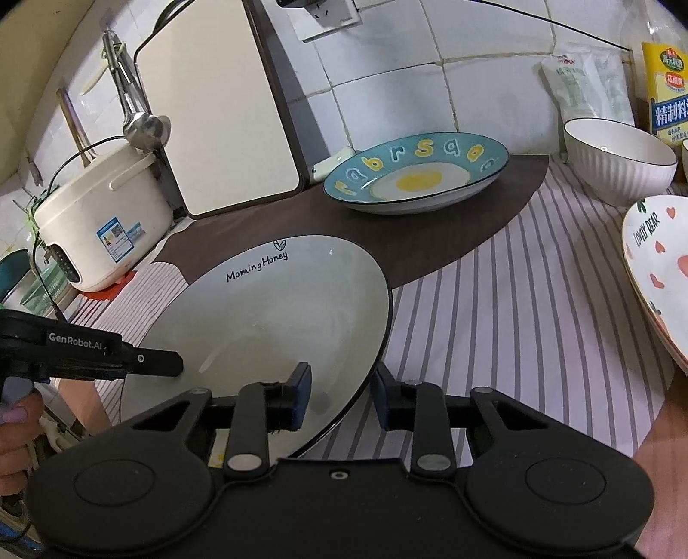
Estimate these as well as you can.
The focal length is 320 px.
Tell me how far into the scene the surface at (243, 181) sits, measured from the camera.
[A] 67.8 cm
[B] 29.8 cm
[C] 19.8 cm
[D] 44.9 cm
D
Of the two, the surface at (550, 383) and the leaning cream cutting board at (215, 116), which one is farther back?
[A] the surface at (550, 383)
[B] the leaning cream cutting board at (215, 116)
B
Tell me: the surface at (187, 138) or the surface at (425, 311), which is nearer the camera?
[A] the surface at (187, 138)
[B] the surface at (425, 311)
B
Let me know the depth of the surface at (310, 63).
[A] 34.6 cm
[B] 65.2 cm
A
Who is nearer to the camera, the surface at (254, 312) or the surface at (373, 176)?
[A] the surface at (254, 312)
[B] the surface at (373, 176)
A
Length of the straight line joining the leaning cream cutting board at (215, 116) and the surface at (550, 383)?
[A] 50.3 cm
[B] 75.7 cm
A
